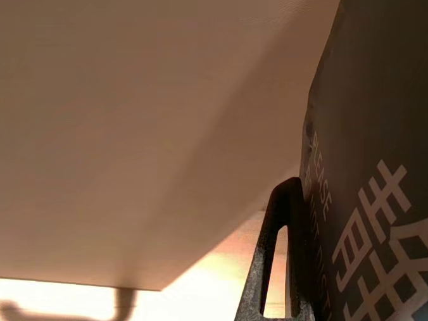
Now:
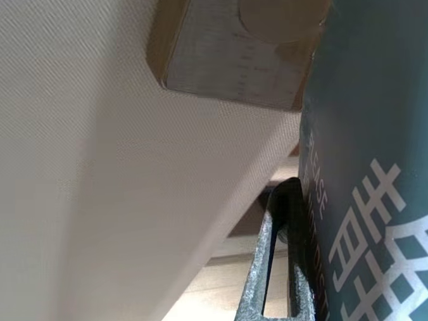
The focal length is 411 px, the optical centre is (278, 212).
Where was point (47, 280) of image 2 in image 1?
[174, 171]
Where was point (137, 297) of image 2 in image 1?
[230, 209]
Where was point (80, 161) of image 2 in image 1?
[262, 59]
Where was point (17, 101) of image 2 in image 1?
out of view
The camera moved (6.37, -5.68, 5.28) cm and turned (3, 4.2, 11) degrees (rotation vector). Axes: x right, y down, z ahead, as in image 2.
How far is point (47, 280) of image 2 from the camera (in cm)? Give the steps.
Same point in image 1: (174, 171)
Lens distortion: small
Without the rotation = (174, 171) rotated by (-3, -4.2, -11) degrees = (138, 216)
Disparity in x = 138 − 47 = 91 px
Pixels from centre = 138 − 278 = -140 px
Depth = (focal length × move right − pixels from centre × move ahead) ÷ disparity = (411 × 6.37 − (-140) × 5.28) ÷ 91 = (2618.07 − (-739.2)) ÷ 91 = 3357.27 ÷ 91 = 36.9 cm
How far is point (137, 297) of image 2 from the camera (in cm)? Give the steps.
Same point in image 1: (230, 209)
Lens distortion: small
Without the rotation = (230, 209) rotated by (-3, -4.2, -11) degrees = (202, 243)
Disparity in x = 202 − 137 = 65 px
Pixels from centre = 202 − 278 = -76 px
Depth = (focal length × move right − pixels from centre × move ahead) ÷ disparity = (411 × 6.37 − (-76) × 5.28) ÷ 65 = (2618.07 − (-401.28)) ÷ 65 = 3019.35 ÷ 65 = 46.5 cm
